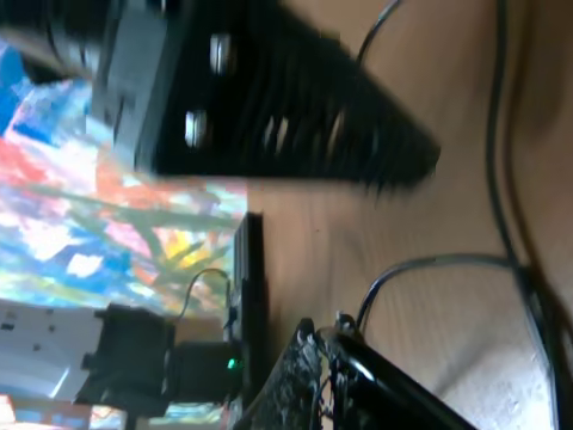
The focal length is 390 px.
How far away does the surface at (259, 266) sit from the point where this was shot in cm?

48.6 centimeters

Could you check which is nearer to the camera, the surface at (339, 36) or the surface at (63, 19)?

The surface at (63, 19)

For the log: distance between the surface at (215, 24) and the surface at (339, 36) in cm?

33.8 centimeters

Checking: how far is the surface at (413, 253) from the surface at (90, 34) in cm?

19.1 centimeters

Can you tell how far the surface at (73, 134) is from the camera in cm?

88.5 centimeters

